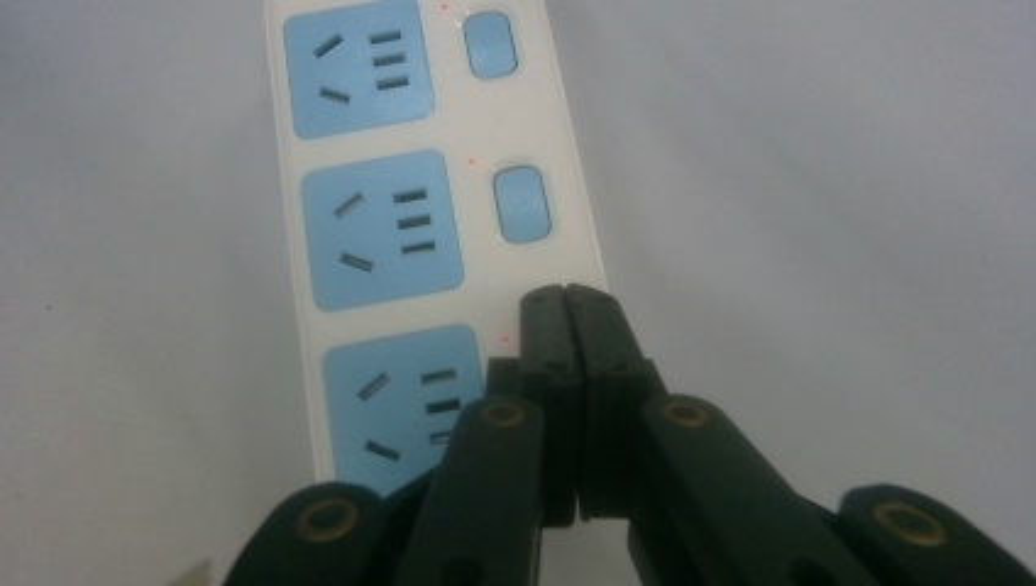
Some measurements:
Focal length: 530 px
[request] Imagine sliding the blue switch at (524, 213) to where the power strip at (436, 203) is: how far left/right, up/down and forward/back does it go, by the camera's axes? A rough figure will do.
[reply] left by 2 centimeters, up by 0 centimeters, forward by 0 centimeters
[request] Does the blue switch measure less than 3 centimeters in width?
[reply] yes
